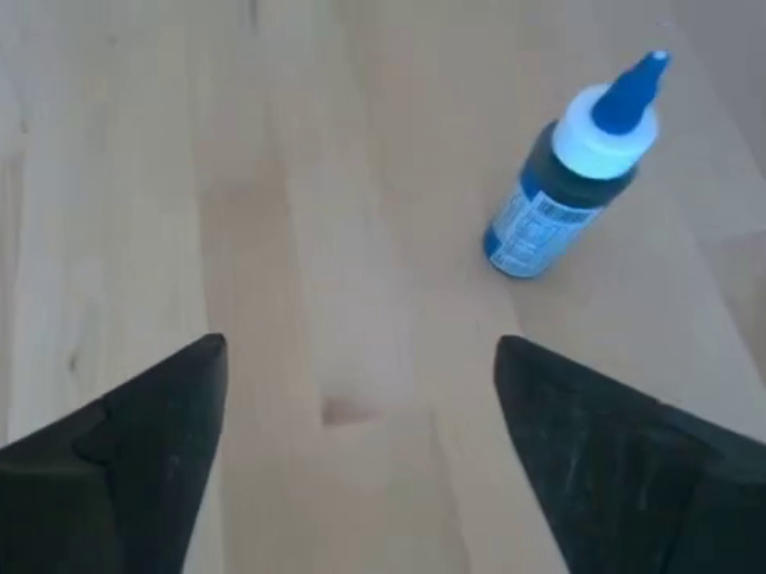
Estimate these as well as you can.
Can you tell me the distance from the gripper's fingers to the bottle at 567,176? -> Distance is 11.5 cm.
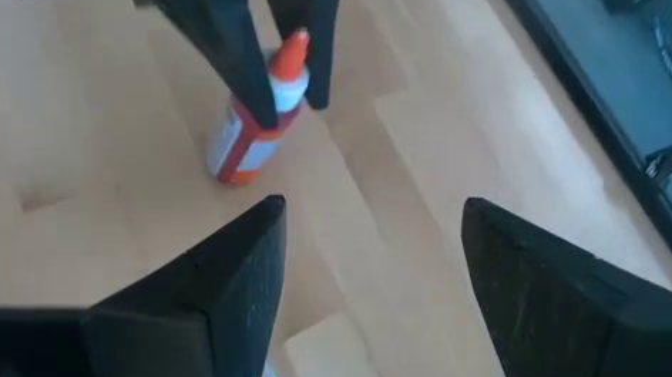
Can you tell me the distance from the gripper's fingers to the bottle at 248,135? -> Distance is 13.1 cm.
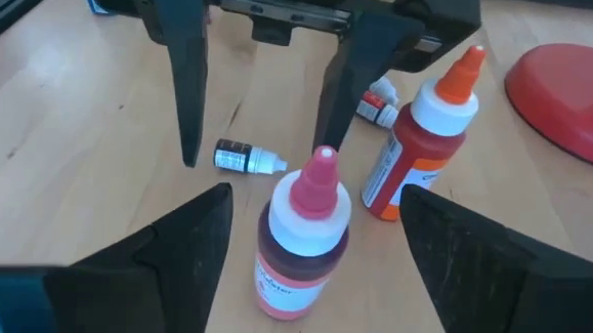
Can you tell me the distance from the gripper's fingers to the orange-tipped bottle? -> Distance is 7.7 cm.
